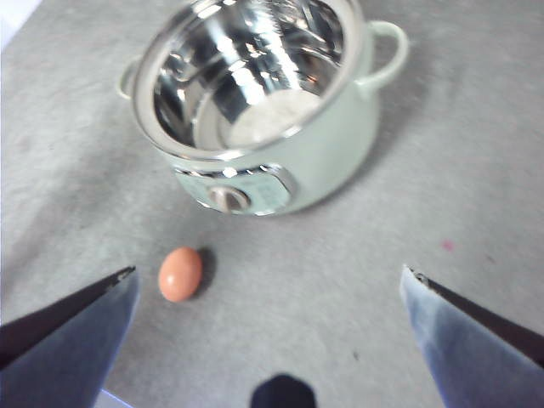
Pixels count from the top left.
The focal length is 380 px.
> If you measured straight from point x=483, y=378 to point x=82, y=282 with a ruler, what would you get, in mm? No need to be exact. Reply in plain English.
~489 mm
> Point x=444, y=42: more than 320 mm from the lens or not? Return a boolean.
True
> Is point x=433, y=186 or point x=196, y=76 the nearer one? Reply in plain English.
Going with point x=433, y=186.
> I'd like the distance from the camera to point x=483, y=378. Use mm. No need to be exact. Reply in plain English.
Point x=483, y=378 sits about 93 mm away.
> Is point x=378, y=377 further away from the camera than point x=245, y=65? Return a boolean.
False
